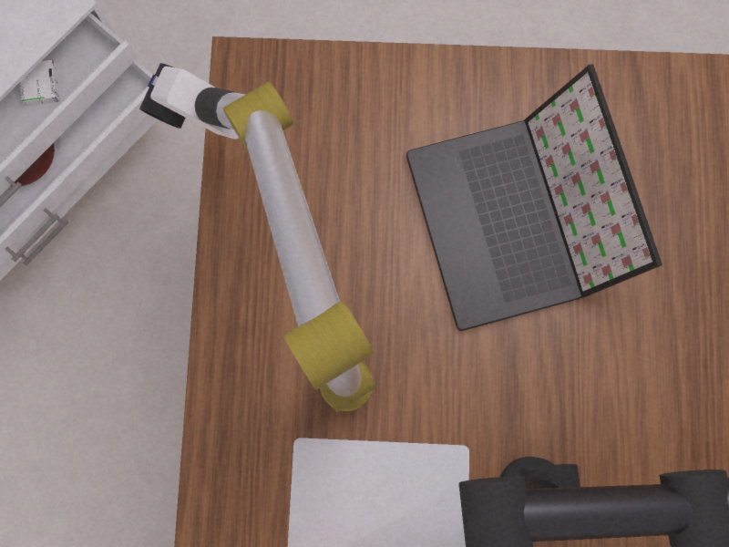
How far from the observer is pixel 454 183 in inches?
54.05

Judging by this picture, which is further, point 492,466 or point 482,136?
point 482,136

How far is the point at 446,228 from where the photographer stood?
135.9 centimetres

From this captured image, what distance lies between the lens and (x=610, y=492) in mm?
1013

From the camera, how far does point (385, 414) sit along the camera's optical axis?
4.316 feet

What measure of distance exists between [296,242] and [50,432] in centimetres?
140.0

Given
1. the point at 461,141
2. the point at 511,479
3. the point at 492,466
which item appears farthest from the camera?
the point at 461,141

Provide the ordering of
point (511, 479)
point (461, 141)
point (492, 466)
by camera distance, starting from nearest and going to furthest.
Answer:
point (511, 479), point (492, 466), point (461, 141)

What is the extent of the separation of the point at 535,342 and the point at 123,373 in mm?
1142

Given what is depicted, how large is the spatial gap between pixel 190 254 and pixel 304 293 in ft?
4.347

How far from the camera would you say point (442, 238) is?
1356 mm

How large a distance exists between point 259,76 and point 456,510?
2.570 ft

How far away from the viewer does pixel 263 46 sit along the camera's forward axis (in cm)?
142.9

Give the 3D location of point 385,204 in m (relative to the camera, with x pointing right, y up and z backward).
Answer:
(0.035, 0.114, -1.378)

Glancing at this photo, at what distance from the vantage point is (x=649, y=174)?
1389 mm

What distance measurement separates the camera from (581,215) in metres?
1.299

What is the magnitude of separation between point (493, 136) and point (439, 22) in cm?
95.8

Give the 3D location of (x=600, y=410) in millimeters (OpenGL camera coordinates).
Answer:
(372, -217, -1317)

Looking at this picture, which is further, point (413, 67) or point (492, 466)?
point (413, 67)

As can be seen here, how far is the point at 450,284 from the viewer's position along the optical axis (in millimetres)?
1342

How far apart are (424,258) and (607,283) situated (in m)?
0.290

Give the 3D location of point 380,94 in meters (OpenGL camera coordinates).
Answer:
(0.027, 0.304, -1.414)
